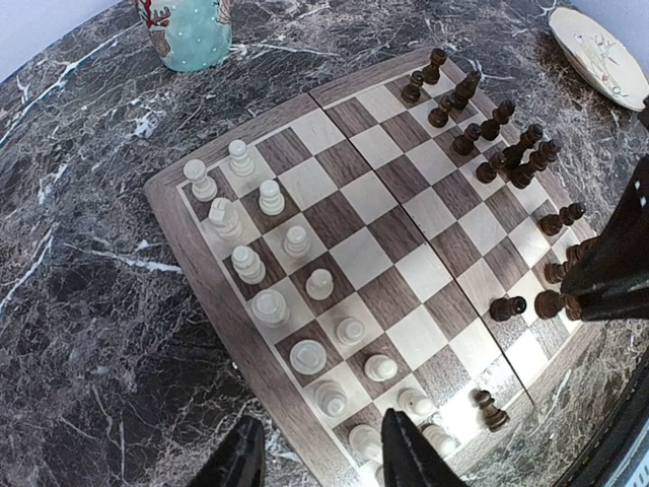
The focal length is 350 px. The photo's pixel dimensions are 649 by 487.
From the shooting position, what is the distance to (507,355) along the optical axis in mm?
200

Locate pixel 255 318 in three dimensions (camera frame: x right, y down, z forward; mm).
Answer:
(-36, 44, 203)

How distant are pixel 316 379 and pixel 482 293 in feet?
0.40

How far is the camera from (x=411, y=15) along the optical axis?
1.085ft

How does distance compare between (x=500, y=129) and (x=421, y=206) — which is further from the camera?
(x=500, y=129)

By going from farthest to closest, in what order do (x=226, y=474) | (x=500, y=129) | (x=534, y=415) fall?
(x=500, y=129) → (x=534, y=415) → (x=226, y=474)

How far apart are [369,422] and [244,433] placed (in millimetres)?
133

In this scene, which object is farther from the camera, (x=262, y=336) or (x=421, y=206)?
(x=421, y=206)

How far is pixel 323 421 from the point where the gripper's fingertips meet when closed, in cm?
10.7

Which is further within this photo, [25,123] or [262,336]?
[25,123]

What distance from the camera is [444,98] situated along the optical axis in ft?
0.80

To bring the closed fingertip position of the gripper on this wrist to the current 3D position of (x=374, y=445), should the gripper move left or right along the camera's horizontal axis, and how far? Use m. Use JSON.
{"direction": "right", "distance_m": 0.032}

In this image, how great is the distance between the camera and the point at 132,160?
25.9 cm

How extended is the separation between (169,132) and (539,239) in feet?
1.02

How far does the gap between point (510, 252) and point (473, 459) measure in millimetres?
145

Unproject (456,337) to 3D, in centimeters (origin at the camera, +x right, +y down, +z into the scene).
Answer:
(8.9, 5.8, 20.3)

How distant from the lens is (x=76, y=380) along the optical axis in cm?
20.5

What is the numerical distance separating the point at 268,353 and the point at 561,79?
44.2 cm

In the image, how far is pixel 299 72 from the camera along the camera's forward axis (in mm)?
292

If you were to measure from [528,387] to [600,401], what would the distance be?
0.377 ft

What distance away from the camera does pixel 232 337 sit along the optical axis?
0.20 meters

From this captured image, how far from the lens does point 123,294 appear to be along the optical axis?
0.744ft

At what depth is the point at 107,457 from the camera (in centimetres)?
19.0

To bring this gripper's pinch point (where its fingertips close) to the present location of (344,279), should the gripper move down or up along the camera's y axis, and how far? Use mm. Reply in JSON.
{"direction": "up", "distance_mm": 33}

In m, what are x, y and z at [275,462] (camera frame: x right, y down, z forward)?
(-0.027, 0.144, 0.199)

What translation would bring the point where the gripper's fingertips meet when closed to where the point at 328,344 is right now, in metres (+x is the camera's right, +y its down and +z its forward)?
(0.005, 0.005, 0.108)

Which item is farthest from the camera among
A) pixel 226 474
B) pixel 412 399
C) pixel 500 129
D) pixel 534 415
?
pixel 500 129
